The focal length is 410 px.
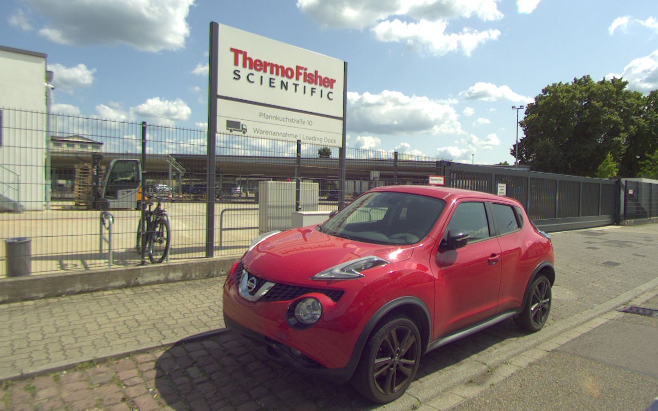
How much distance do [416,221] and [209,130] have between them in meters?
3.26

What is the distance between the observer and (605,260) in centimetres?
893

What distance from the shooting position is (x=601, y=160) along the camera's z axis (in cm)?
3826

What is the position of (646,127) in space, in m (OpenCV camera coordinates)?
(30.29, -7.17, 37.61)

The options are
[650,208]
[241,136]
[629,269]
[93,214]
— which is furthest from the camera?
[650,208]

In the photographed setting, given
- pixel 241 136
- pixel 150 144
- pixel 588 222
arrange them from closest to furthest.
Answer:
pixel 150 144
pixel 241 136
pixel 588 222

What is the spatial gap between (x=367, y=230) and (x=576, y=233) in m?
13.3

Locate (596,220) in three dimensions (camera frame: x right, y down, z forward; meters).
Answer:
(11.65, 0.61, 17.31)

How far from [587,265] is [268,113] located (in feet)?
23.5

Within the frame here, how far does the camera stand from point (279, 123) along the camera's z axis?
8197 millimetres

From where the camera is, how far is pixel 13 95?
14.5 meters

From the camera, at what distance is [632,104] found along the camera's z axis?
37.6 meters

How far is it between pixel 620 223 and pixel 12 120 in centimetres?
2585

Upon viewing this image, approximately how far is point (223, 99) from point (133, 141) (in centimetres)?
240

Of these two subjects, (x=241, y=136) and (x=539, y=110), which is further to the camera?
(x=539, y=110)

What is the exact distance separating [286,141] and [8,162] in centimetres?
1291

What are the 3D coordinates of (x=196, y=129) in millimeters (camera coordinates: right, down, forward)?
(-1920, -1069, 5949)

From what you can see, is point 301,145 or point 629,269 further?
point 629,269

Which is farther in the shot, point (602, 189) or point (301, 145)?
point (602, 189)

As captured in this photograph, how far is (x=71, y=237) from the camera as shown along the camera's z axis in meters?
8.68

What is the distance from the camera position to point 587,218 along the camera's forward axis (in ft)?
53.7

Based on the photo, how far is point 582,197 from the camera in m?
16.2

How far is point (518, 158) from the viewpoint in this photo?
3775cm
